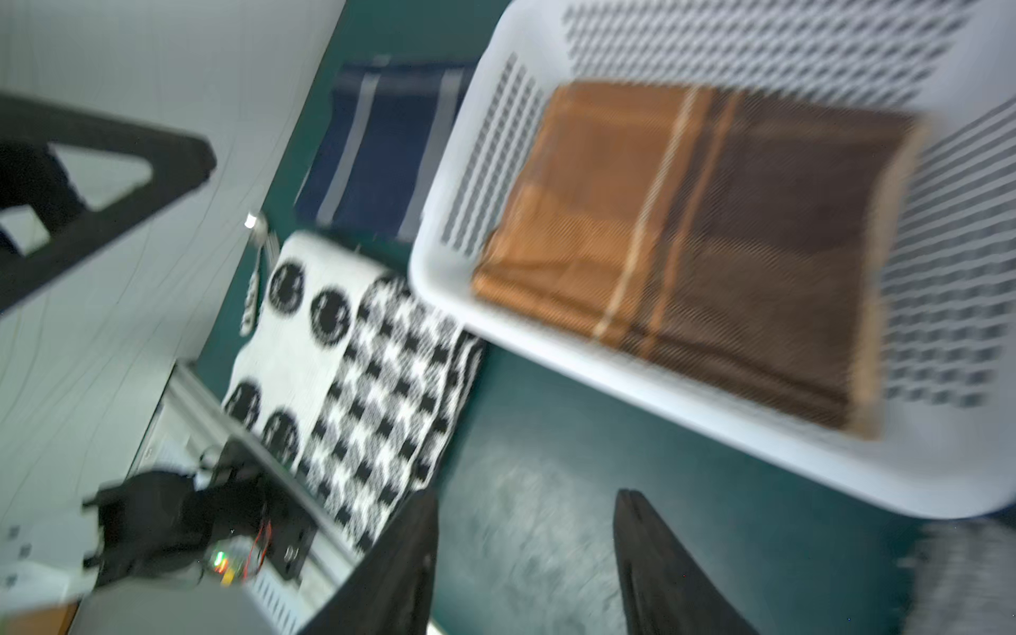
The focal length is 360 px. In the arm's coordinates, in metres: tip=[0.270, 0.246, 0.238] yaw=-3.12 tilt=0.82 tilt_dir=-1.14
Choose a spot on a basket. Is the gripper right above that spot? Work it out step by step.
Basket: at (926, 56)
Going straight down, the gripper lands at: (621, 453)
Gap right in the image ≈ 0.211 m
Gap up in the image ≈ 0.236 m
Image right, in the arm's axes = (cos(yaw), sin(yaw)) = (cos(-3.12), sin(-3.12)) = (-1.000, -0.022)
Image up, in the arm's axes = (-sin(yaw), cos(yaw)) = (0.022, -1.000)
Move = gap right × image right + gap up × image up = 0.211 × (-1.000, -0.022) + 0.236 × (0.022, -1.000) = (-0.206, -0.241) m
Goal = tip + move = (0.270, 0.246) + (-0.206, -0.241) = (0.064, 0.005) m
Length of the move = √((-0.206)² + (-0.241)²) = 0.317 m
Lined up (within 0.02 m)? 0.317 ≥ 0.02, so no
